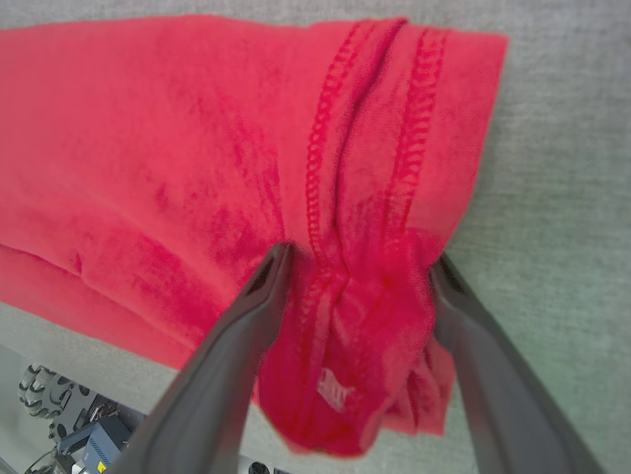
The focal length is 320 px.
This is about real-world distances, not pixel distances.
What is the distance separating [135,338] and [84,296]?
1.47 inches

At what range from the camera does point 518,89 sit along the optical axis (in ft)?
0.252

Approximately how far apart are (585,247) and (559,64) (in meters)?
0.047

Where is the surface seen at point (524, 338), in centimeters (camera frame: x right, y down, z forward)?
(5.8, 2.9, 8.4)

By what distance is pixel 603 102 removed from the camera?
0.070 meters

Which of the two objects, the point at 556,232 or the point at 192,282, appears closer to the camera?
the point at 556,232

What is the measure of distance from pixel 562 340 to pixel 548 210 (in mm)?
36

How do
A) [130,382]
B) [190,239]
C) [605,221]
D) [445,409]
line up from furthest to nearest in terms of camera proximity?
1. [130,382]
2. [190,239]
3. [445,409]
4. [605,221]

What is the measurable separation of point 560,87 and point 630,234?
0.041m

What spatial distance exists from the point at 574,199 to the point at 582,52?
3.6cm

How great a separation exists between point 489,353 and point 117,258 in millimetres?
144

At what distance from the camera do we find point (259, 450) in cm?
14.5

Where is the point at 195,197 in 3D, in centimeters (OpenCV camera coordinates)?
(-4.3, -1.4, 12.2)

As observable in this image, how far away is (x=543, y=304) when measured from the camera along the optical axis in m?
0.081

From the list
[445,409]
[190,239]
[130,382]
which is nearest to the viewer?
[445,409]

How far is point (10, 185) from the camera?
0.571 feet

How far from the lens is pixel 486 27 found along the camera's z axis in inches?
3.05

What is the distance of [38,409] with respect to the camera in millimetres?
552

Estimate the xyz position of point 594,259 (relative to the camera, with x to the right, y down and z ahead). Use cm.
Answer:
(7.2, 0.6, 7.5)

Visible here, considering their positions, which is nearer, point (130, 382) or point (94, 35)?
point (94, 35)

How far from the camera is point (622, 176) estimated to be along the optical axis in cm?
7.0

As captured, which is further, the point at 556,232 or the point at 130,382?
the point at 130,382

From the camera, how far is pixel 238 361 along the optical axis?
2.90 inches
